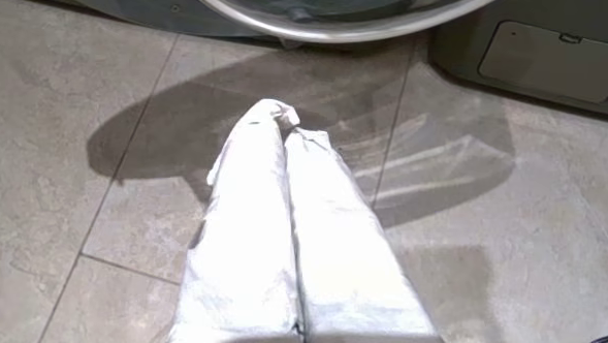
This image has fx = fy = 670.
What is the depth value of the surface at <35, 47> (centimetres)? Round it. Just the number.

95

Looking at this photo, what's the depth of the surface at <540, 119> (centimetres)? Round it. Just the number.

94

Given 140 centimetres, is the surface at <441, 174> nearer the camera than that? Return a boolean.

True

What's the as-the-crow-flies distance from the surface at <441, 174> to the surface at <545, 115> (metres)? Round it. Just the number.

0.17

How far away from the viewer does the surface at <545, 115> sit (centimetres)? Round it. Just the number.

94

